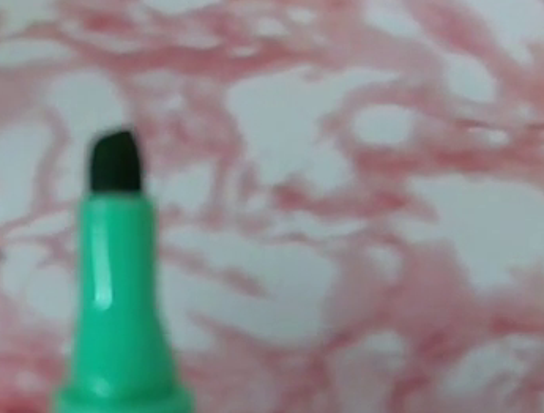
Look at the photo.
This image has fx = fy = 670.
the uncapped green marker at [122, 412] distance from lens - 5.5 centimetres.
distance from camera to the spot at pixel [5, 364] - 23.9 centimetres.
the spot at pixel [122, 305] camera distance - 5.8 centimetres.
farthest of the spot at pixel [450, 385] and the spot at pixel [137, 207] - The spot at pixel [450, 385].
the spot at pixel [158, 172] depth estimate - 28.4 centimetres.
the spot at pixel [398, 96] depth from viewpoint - 30.5 centimetres.
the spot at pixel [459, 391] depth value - 23.6 centimetres.
